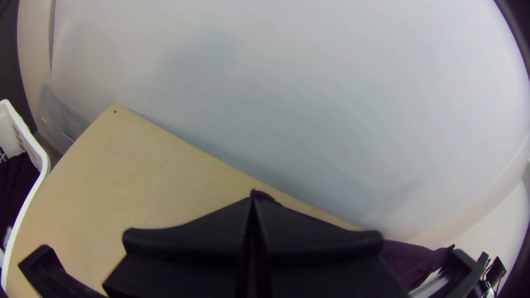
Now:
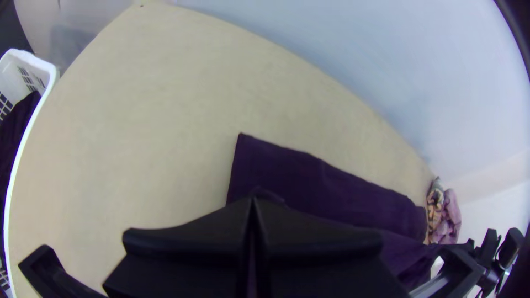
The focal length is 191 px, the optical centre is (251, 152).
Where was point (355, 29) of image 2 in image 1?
[290, 147]
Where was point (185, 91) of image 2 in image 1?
[148, 211]
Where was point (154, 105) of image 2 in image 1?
[127, 219]
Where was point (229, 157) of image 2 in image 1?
hidden
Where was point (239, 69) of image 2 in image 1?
[189, 192]
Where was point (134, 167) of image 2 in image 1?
[115, 261]
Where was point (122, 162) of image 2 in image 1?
[106, 256]
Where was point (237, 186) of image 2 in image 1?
hidden
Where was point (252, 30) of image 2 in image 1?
[205, 149]
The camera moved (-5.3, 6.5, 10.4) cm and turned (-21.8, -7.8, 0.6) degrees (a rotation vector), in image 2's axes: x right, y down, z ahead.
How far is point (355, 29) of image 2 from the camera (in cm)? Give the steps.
Same point in image 1: (290, 147)
Lens distortion: too large to triangulate
Depth by eye ≈ 25.7 cm
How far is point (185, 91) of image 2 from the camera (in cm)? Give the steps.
Same point in image 1: (148, 211)
Lens distortion: too large to triangulate
Depth by eye ≈ 23.1 cm
